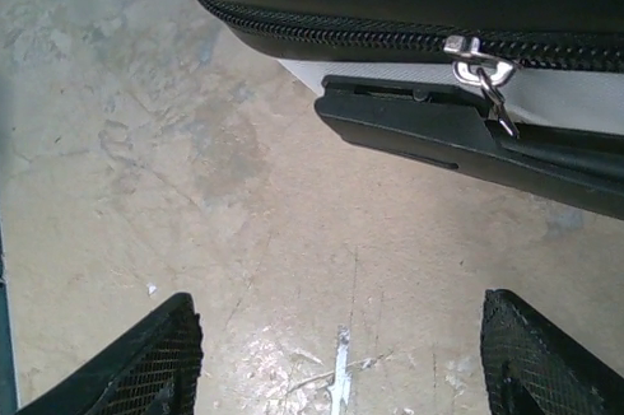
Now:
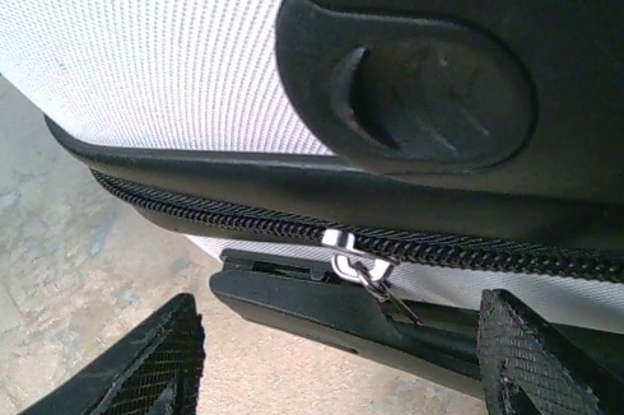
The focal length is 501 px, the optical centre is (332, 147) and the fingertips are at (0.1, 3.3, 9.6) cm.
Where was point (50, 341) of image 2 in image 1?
[180, 132]
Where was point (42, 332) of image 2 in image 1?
[172, 126]
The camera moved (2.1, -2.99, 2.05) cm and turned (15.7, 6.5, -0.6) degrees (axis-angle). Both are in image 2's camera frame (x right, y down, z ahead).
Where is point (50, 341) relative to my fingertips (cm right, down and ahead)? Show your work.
Match in image 1: (180, 132)
Lens distortion: small
Corrected for the turn = (180, 132) rotated by (-15.7, -6.5, 0.6) degrees = (109, 272)
Disparity in y = 272 - 341 = -69 px
Pixels from centre = 272 - 147 = 125 px
Depth = (focal length × move down - pixels from centre × move ahead) / disparity = (501 × (-2.99) - 125 × 2.05) / (-69) = (-1497.99 - 256.25) / (-69) = -1754.24 / (-69) = 25.4 cm
Right of the camera ≈ -14.5 cm
Down from the camera ≈ 10.0 cm
Offset = (right, down, depth) - fingertips = (-14.5, 10.0, 25.4) - (0.1, 3.3, 9.6) = (-14.6, 6.7, 15.8) cm
Would the fingertips close on that exact spot? no
